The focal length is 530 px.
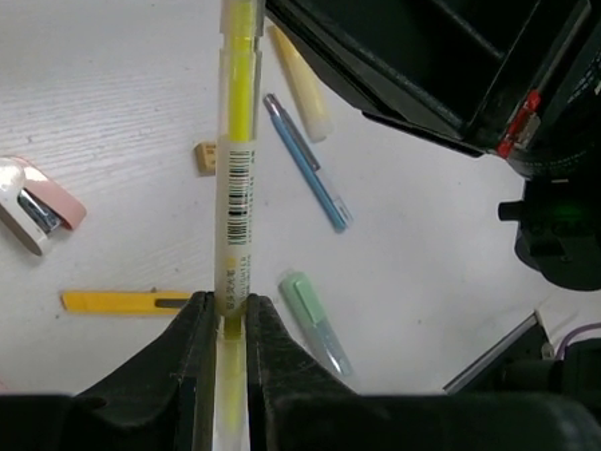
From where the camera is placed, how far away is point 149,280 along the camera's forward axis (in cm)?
37.8

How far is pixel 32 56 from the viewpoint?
0.358m

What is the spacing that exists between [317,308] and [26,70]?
291mm

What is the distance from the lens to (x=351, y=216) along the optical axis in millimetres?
514

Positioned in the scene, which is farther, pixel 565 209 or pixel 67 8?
pixel 67 8

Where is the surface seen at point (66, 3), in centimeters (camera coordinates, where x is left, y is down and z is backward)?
(17.5, -16.6, -38.1)

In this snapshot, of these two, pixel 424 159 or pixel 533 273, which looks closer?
pixel 424 159

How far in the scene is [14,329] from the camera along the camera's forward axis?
12.44 inches

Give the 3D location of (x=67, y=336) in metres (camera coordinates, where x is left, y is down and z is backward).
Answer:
(0.156, 0.074, -0.335)

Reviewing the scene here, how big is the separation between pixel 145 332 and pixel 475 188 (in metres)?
0.447

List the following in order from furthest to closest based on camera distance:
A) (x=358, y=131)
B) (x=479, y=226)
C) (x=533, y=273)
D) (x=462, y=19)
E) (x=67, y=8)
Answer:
(x=533, y=273), (x=479, y=226), (x=358, y=131), (x=67, y=8), (x=462, y=19)

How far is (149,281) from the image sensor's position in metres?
0.378

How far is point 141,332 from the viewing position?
36.7 cm

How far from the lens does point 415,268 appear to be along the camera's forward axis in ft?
1.831

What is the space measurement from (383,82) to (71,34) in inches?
12.65

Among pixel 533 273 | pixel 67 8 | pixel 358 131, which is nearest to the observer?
pixel 67 8

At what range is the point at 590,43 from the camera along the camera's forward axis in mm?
156

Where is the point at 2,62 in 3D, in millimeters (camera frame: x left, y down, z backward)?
(204, -112, -344)

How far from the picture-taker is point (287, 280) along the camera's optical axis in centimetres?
44.8

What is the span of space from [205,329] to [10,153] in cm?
29.2

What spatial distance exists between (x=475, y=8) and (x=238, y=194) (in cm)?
8.6

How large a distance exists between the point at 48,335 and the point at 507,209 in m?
0.287

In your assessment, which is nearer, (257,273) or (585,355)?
(257,273)
